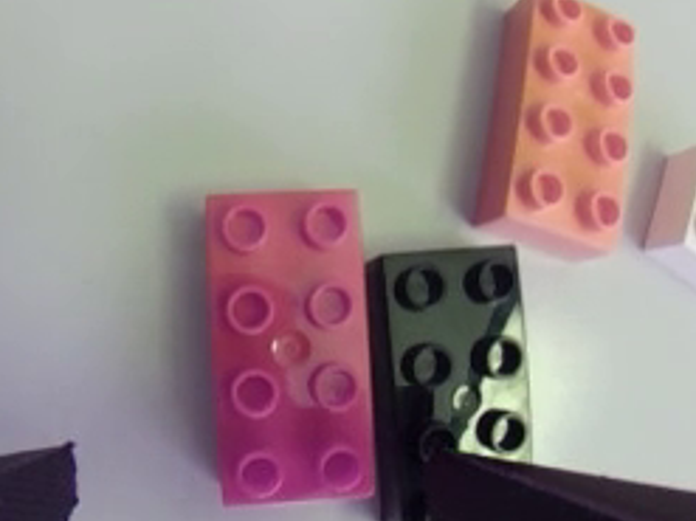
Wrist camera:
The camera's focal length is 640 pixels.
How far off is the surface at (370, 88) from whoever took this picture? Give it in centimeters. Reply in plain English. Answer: 15.5 centimeters, roughly.
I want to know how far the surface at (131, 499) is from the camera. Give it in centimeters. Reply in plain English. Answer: About 13.4 centimeters from the camera.
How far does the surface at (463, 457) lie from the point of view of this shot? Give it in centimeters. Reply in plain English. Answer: Depth: 10.6 centimeters.
